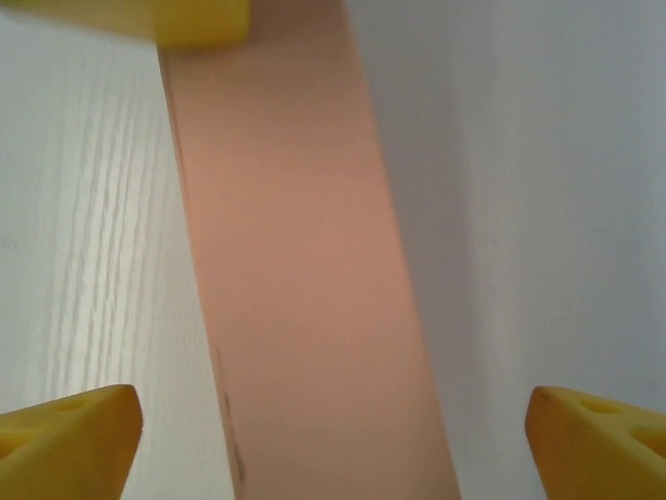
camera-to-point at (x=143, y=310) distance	17 cm
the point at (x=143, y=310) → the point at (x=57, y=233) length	5 cm
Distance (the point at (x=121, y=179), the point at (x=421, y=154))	14 cm
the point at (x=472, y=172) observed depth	19 cm
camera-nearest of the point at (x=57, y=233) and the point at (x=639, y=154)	the point at (x=57, y=233)
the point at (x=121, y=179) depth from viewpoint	18 cm
